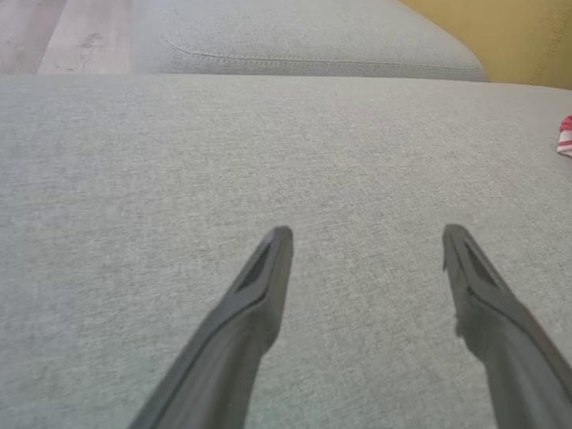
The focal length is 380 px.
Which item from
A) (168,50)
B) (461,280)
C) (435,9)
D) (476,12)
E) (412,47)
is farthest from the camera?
(435,9)

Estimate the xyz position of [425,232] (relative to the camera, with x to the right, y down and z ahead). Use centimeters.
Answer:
(7.3, 1.0, 19.4)

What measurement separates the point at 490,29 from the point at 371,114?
0.555 meters

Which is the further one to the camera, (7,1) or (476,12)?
(7,1)

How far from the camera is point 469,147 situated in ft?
0.873

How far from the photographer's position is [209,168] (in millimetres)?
220

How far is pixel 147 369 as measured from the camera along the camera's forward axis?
0.139m

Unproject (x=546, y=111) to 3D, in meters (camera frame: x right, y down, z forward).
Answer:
(0.277, -0.111, 0.361)

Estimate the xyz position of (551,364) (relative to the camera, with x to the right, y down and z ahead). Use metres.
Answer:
(0.044, 0.025, 0.056)

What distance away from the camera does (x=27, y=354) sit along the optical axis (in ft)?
0.464

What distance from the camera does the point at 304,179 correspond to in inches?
8.60

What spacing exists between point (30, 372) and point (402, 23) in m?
0.697

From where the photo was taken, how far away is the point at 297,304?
0.521 feet

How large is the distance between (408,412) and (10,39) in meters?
1.556

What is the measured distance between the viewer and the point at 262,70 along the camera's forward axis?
1.667ft

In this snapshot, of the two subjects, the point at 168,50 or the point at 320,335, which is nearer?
the point at 320,335

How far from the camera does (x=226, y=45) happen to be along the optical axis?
50.3 cm

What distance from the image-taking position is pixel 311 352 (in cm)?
14.5

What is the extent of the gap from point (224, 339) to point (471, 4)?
2.787ft

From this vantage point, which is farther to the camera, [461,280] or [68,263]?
[68,263]

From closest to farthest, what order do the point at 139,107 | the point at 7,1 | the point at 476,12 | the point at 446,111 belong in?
the point at 139,107
the point at 446,111
the point at 476,12
the point at 7,1

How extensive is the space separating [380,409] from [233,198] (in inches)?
4.70

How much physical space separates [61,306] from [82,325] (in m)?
0.012
